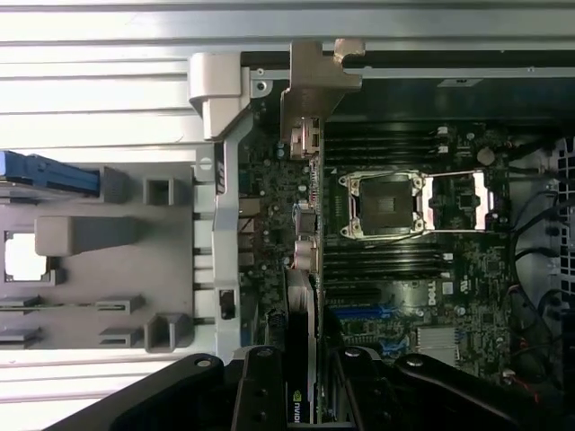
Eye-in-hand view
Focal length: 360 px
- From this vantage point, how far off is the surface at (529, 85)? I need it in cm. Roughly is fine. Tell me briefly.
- Seen from the camera, the surface at (529, 85) lies at a depth of 27 cm.
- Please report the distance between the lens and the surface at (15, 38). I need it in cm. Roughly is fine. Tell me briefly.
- The surface at (15, 38) sits 40 cm from the camera.
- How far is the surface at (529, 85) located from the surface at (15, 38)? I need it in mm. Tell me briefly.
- Measured point to point, the surface at (529, 85) and the surface at (15, 38) are 521 mm apart.
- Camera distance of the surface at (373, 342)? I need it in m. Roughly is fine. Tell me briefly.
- In this image, the depth of the surface at (373, 342) is roughly 0.39 m.
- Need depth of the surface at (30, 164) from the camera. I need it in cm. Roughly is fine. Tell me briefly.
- From the viewpoint of this photo, the surface at (30, 164) is 25 cm away.
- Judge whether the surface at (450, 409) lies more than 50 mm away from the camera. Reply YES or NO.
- YES
